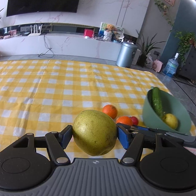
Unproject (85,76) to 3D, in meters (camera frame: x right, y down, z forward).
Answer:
(-0.051, -0.092, 0.478)

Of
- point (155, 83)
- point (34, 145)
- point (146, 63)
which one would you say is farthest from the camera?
point (146, 63)

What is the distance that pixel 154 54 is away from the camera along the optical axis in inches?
86.02

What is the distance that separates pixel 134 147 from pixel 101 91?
0.352 meters

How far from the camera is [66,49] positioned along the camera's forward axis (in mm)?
1583

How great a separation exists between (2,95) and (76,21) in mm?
1758

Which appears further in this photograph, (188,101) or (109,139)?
(188,101)

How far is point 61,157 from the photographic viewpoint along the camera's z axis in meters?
0.062

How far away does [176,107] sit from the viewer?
0.367 m

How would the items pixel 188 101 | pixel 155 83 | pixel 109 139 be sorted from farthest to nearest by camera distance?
pixel 188 101, pixel 155 83, pixel 109 139

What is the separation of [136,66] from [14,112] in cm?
205.8

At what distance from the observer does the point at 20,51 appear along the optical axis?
1.363 meters

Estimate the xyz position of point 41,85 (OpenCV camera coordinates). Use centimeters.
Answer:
(-20.6, -4.9, 37.4)

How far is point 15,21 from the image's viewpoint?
3.879 feet

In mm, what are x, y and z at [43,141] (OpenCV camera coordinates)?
(-48, 39, 87)

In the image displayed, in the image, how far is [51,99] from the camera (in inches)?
13.13

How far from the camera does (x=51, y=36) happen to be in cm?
138.9

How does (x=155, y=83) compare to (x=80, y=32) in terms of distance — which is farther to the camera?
(x=80, y=32)

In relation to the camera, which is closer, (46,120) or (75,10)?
(46,120)

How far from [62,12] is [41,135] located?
1889 millimetres

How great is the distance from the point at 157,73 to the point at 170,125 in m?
2.080

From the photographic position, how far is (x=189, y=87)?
2.204m

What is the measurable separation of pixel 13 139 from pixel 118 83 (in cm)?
45.0
